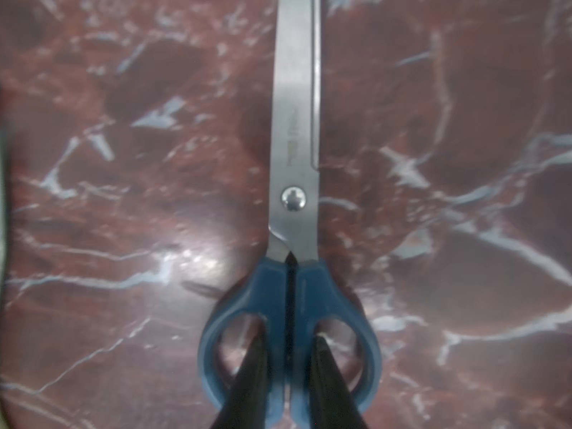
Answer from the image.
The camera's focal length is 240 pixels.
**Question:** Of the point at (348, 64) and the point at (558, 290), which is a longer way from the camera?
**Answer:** The point at (558, 290)

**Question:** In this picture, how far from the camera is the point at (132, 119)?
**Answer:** 2.9 inches

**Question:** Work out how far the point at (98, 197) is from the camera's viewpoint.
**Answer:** 3.2 inches

